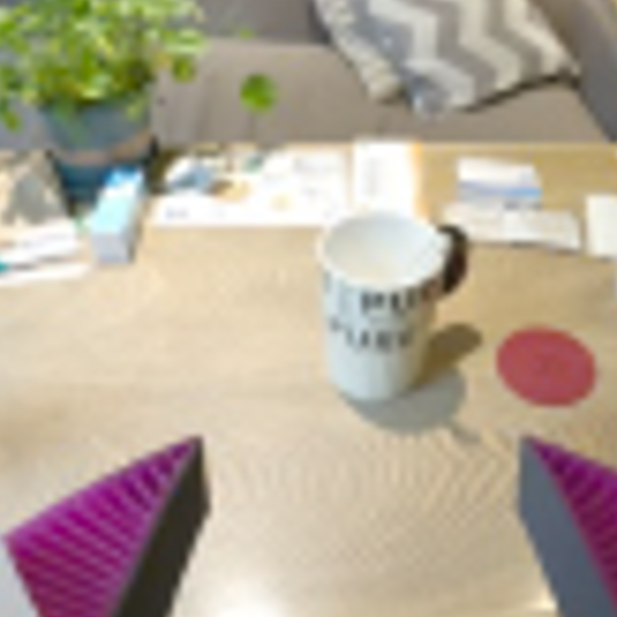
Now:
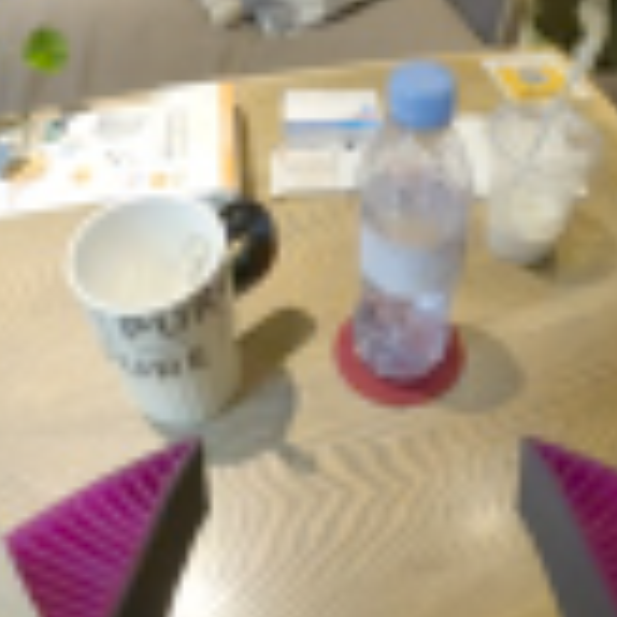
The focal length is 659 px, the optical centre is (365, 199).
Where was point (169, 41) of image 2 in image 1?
[328, 107]
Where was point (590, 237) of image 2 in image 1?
out of view
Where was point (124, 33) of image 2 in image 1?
[286, 94]
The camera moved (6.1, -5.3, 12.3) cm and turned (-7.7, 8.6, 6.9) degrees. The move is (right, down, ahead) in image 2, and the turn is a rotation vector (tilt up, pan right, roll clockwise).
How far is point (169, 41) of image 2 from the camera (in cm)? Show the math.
In image 1: (328, 107)
Lens distortion: too large to triangulate
Depth: about 122.1 cm
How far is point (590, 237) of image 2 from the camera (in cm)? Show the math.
In image 1: out of view, so can't triangulate
Depth: about 54.7 cm
